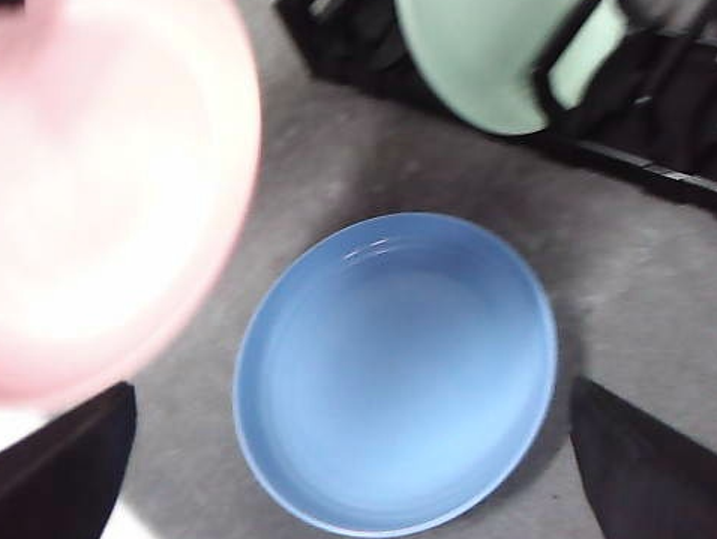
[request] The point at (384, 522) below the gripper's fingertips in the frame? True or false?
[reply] True.
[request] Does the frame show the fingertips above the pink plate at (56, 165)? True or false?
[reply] False.
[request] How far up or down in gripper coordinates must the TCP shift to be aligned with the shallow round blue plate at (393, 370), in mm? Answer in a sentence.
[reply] Move the gripper 152 mm down.
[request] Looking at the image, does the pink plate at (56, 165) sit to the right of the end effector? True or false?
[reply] False.
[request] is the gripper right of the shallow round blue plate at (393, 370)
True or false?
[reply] False.
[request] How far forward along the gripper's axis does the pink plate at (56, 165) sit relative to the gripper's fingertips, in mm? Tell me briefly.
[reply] Roughly 186 mm.
